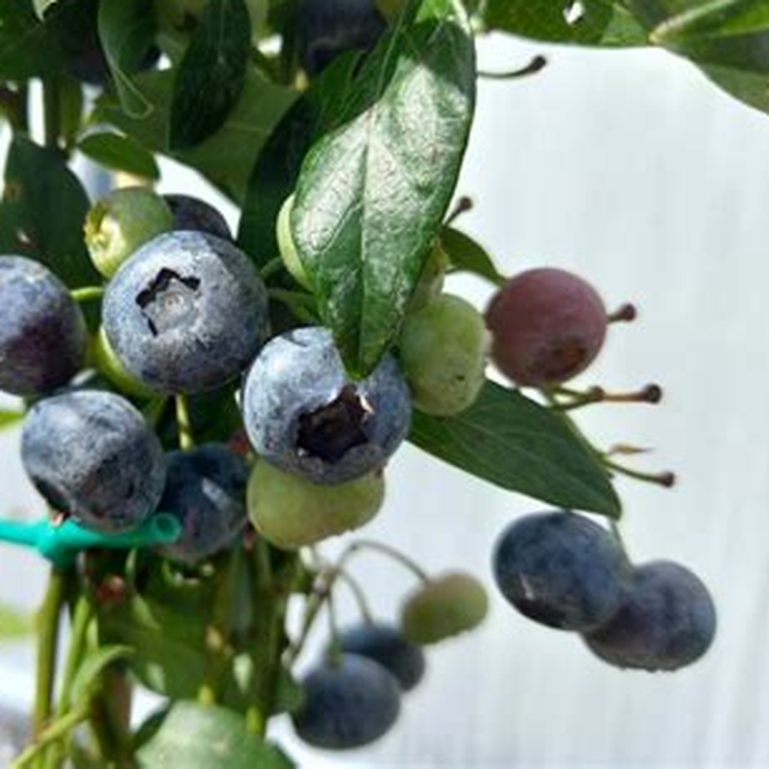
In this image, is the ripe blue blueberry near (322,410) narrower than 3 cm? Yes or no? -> Yes
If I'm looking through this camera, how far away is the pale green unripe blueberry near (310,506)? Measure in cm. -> 23.2 cm
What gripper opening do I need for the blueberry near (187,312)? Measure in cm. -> 1.6 cm
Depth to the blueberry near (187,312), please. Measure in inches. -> 8.6 in
